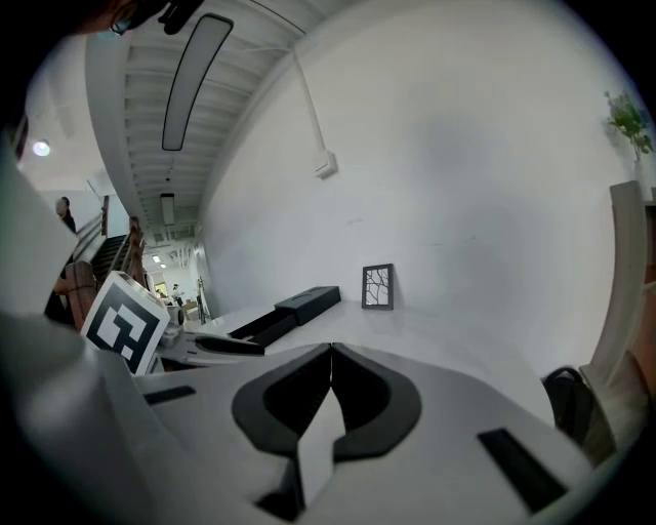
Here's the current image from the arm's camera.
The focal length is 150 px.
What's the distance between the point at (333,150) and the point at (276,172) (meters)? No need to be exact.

0.41 meters

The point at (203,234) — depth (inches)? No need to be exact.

88 inches

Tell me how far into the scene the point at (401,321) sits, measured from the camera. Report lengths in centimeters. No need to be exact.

39 centimeters

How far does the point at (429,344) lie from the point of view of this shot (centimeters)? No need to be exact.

27 centimeters

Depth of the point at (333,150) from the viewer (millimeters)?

550 millimeters

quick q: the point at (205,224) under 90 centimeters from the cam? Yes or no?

No

